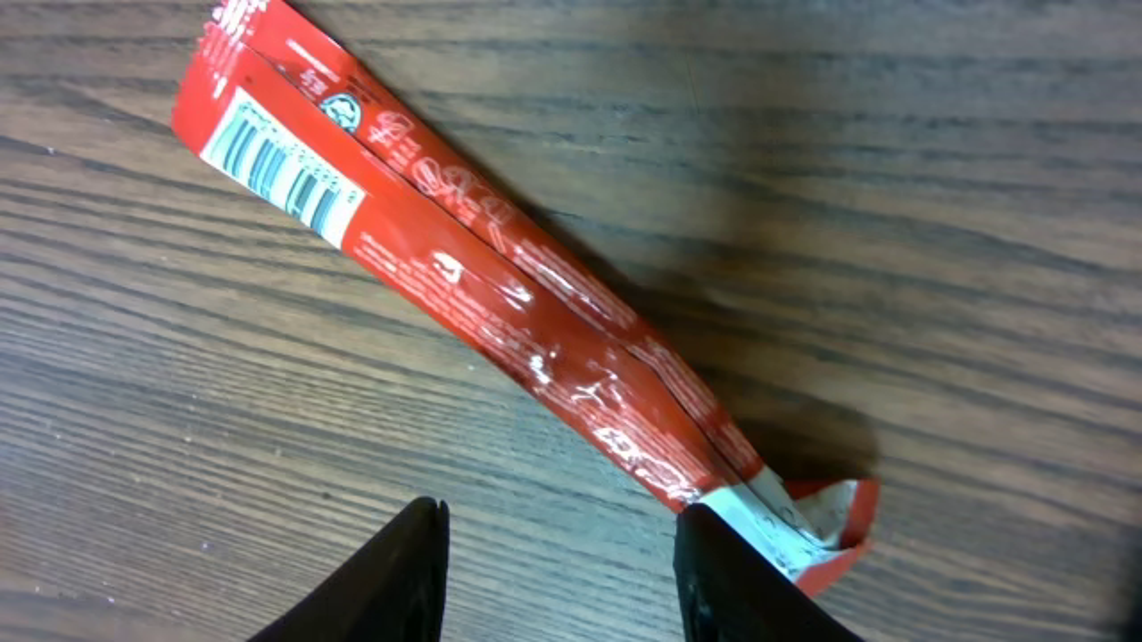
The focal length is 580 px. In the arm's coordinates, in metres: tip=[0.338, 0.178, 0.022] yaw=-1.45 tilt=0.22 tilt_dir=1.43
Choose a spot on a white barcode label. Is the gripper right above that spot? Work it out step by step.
White barcode label: at (256, 150)
Going straight down, the gripper lands at: (588, 457)
Gap right in the picture: about -0.063 m
Gap up in the picture: about 0.057 m
Picture right, in the arm's axes = (cos(yaw), sin(yaw)) = (cos(-1.45), sin(-1.45)) = (0.121, -0.993)
Picture up, in the arm's axes = (-sin(yaw), cos(yaw)) = (0.993, 0.121)
Move = gap right * picture right + gap up * picture up = -0.063 * (0.121, -0.993) + 0.057 * (0.993, 0.121) = (0.049, 0.069) m
Goal = tip + move = (0.338, 0.178) + (0.049, 0.069) = (0.387, 0.247) m
Distance to move = sqrt(0.049^2 + 0.069^2) = 0.085 m
Lined up (within 0.02 m)? 0.085 >= 0.02, so no
